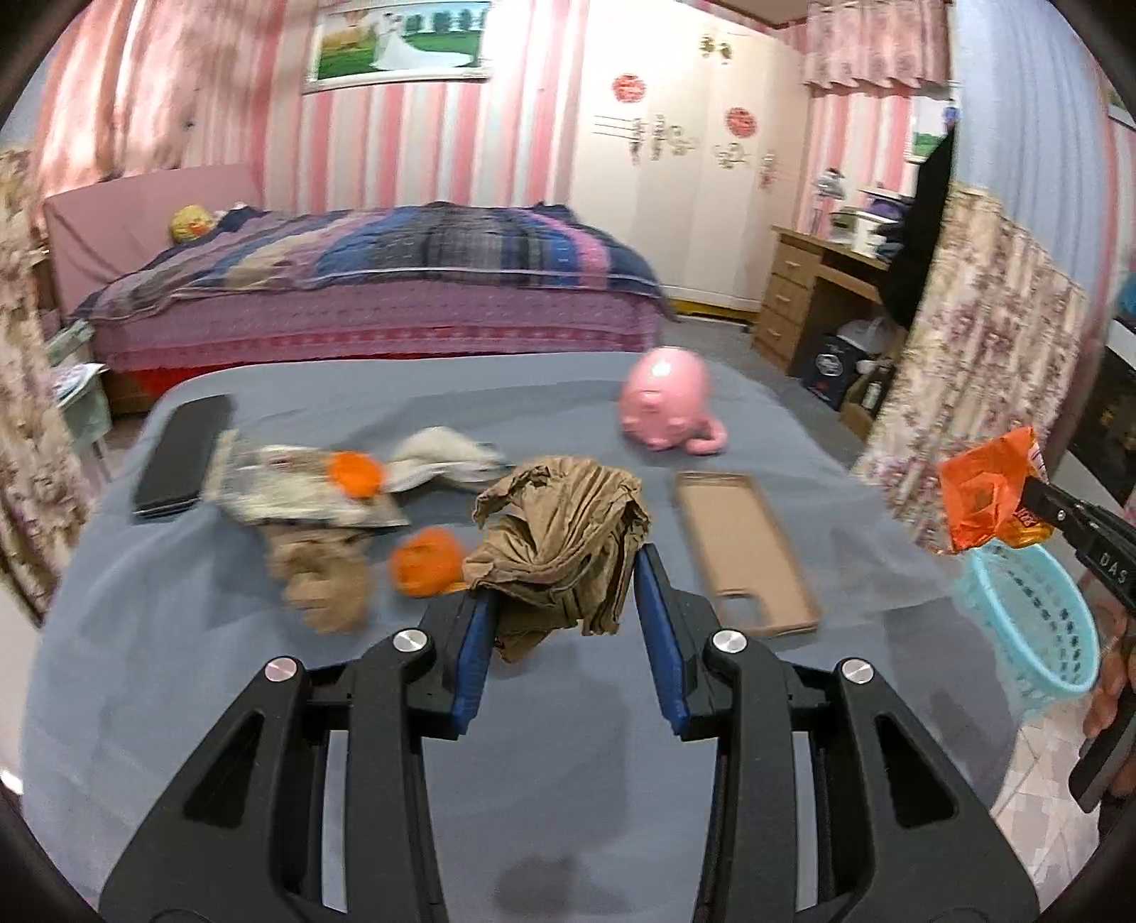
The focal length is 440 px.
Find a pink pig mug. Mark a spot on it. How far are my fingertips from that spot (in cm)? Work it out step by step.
Where the fingertips would meet: at (566, 566), depth ≈ 13.1 cm
Pink pig mug: at (664, 409), depth ≈ 35.5 cm
Forward = object depth - fingertip depth = 35.5 - 13.1 = 22.4 cm
Right of the fingertips ≈ 8.0 cm
Down from the fingertips ≈ -7.0 cm
Distance = sqrt(forward^2 + right^2 + down^2) = sqrt(22.4^2 + 8.0^2 + (-7.0)^2) = 24.8 cm
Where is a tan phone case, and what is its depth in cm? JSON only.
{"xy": [743, 551], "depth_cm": 28.2}
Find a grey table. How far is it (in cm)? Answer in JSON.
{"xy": [569, 767], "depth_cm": 15.9}
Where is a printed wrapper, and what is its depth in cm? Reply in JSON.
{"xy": [299, 490], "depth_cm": 23.7}
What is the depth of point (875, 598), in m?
0.251
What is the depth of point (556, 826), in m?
0.134
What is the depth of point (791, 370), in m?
2.063
